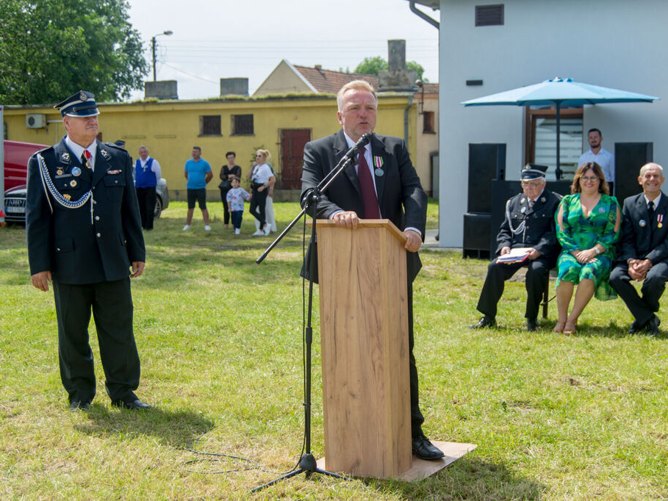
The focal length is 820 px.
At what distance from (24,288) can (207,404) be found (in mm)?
5523

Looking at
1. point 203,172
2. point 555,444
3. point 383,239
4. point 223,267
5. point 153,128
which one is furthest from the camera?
point 153,128

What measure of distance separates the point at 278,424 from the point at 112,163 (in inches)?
79.2

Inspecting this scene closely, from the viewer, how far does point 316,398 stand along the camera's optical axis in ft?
18.6

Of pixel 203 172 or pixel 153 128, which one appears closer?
pixel 203 172

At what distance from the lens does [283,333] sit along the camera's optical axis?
767 centimetres

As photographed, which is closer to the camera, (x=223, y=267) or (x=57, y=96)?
(x=223, y=267)

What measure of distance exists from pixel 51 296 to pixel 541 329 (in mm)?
5444

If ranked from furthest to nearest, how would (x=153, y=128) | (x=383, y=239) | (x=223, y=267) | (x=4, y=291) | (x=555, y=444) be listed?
(x=153, y=128)
(x=223, y=267)
(x=4, y=291)
(x=555, y=444)
(x=383, y=239)

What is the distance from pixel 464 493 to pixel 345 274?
1.20 meters

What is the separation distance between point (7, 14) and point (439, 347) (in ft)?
112

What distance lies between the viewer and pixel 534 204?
8293mm

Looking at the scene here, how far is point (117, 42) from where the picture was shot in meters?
47.2

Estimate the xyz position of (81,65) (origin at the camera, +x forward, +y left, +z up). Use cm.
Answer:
(3983, 1218, 897)

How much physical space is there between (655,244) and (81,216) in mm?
5370

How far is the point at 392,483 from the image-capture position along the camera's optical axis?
155 inches

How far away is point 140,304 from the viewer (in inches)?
359

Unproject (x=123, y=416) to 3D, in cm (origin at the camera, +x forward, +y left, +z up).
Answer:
(525, 134, -106)

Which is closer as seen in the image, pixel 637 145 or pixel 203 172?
pixel 637 145

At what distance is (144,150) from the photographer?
17.8m

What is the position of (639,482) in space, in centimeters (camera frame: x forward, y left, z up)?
(404, -151, -115)

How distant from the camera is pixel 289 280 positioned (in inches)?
441

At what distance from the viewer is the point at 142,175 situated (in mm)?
17762
